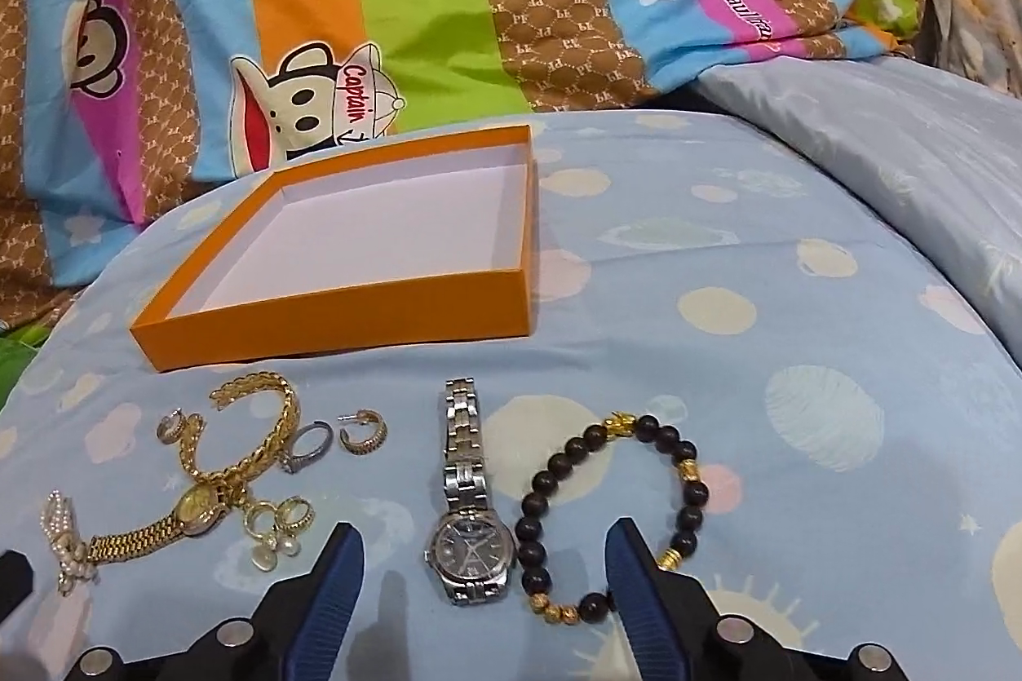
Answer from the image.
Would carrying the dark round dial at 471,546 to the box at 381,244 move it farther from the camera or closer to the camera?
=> Farther
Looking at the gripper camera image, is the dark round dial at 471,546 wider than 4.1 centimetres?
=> No
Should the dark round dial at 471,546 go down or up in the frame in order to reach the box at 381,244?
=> Up
